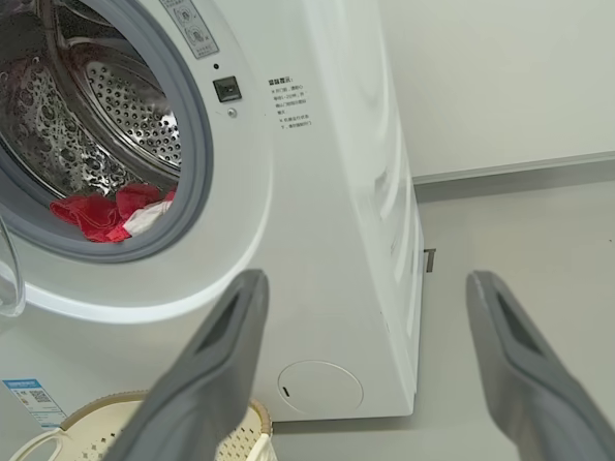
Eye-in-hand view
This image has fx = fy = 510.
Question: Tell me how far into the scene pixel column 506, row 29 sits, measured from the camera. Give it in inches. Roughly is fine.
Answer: 36 inches

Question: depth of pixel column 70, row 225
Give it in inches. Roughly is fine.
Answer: 24 inches

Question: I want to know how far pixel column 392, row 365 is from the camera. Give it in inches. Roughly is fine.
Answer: 21 inches

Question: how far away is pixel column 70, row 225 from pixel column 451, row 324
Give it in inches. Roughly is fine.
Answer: 21 inches

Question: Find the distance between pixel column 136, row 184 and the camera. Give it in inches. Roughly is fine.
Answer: 24 inches

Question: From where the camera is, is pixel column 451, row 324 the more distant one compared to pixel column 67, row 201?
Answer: yes

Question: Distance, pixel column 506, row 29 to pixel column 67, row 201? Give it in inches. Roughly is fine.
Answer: 31 inches

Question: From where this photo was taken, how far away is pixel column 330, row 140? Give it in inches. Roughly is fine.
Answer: 17 inches

